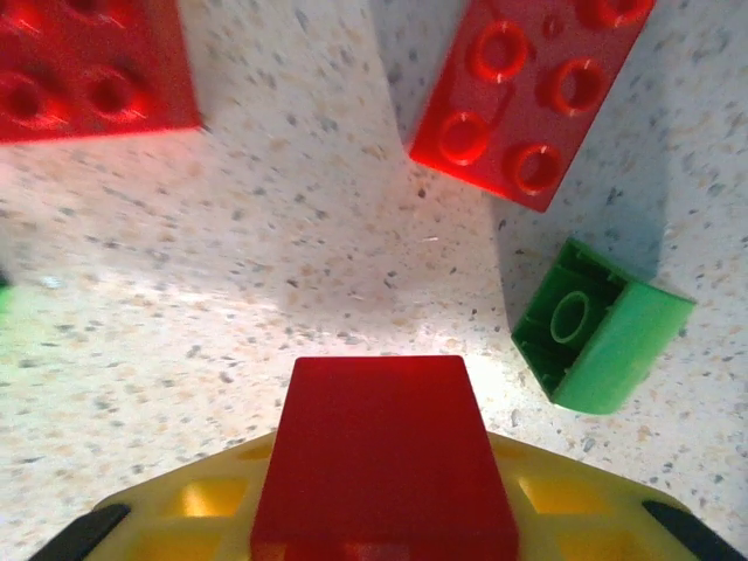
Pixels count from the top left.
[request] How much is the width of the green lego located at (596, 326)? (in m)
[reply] 0.032 m
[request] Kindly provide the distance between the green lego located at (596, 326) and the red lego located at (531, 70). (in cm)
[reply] 5.5 cm
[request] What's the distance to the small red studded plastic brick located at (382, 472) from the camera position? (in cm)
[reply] 6.4 cm
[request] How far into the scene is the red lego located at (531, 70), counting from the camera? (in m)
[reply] 0.083 m
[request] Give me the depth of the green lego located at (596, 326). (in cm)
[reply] 10.0 cm
